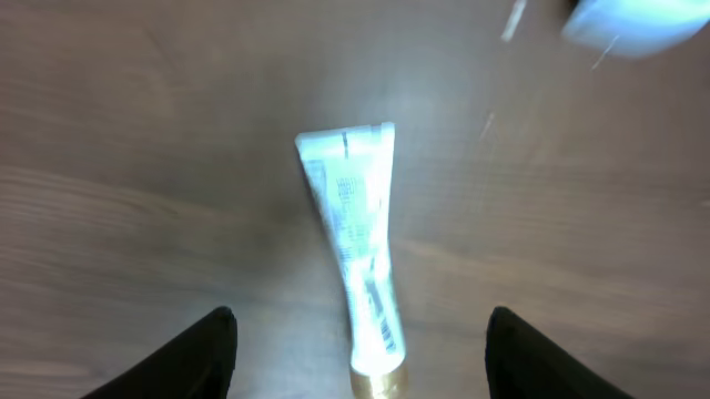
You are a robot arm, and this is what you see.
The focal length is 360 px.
Input: I want to know how far the point at [67, 382] is from the camera.
[A] 314 mm
[B] 1067 mm
[C] 578 mm
Output: [A]
Input: Checking: how far is the point at [547, 131] from my camera right now?
[A] 657 mm
[B] 329 mm
Output: [B]
Input: Hey, which is nearer the camera, the point at [514, 360] or the point at [415, 75]?
[A] the point at [415, 75]
[B] the point at [514, 360]
Output: [B]
Input: Range to the point at [89, 326]?
[A] 68 mm
[B] 144 mm
[C] 308 mm
[D] 32 mm
Output: [C]
Input: I need to know: is the point at [387, 313] over 200 mm from the camera?
[A] Yes
[B] No
Output: [A]
Input: From where this photo was taken, how far away is the point at [247, 21]?
[A] 286 mm
[B] 35 mm
[C] 142 mm
[D] 70 mm
Output: [A]
Input: What is the distance between the point at [387, 313] and the point at [415, 75], measured point to point?
[A] 99 mm
[B] 141 mm
[C] 201 mm
[D] 70 mm
Output: [C]
